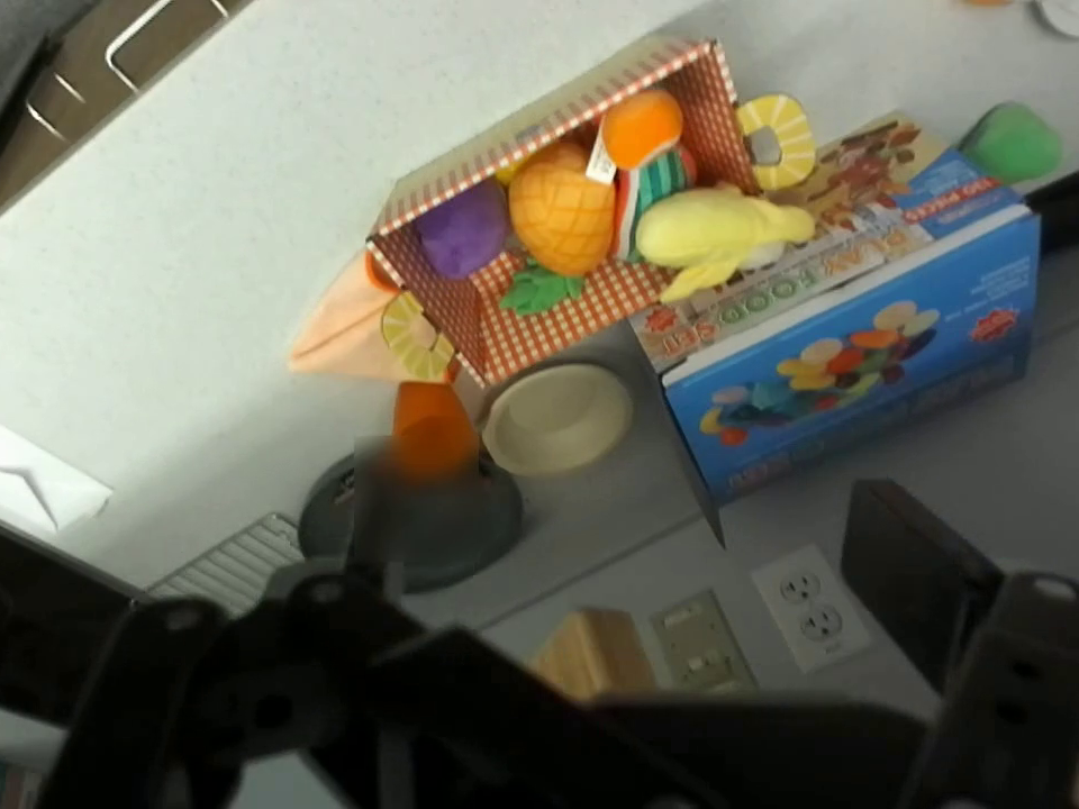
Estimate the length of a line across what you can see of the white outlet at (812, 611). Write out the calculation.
Real size ≈ 10.4 cm
Edge pixels: (784, 557), (839, 660)
Size in pixels = √((839 − 784)² + (660 − 557)²) = 117 px
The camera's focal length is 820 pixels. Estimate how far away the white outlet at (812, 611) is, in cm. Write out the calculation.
Depth = focal length × real size / size in pixels = 820 × 10.4 / 117 = 72.9 cm
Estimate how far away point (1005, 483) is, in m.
0.738
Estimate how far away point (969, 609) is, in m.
0.122
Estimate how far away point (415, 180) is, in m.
0.644
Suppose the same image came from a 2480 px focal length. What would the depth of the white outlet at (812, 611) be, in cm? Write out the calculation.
Depth = focal length × real size / size in pixels = 2480 × 10.4 / 117 = 220.4 cm
